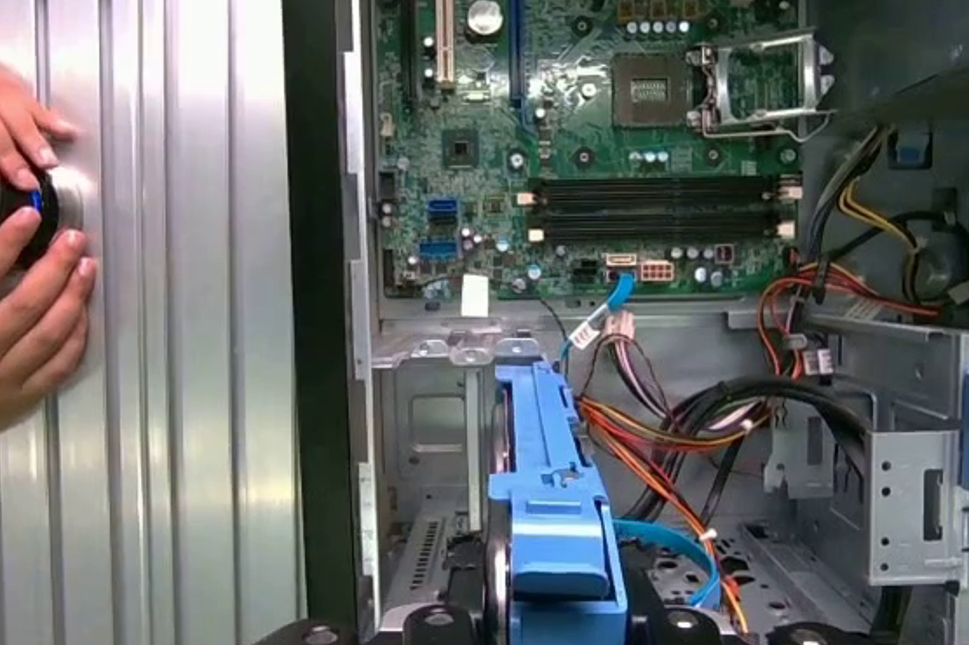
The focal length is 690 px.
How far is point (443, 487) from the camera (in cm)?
42.3
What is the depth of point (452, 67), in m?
0.386
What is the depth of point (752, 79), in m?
0.391
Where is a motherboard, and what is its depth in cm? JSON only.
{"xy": [569, 149], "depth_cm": 39.6}
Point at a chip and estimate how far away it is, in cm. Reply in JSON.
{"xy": [649, 81], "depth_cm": 39.2}
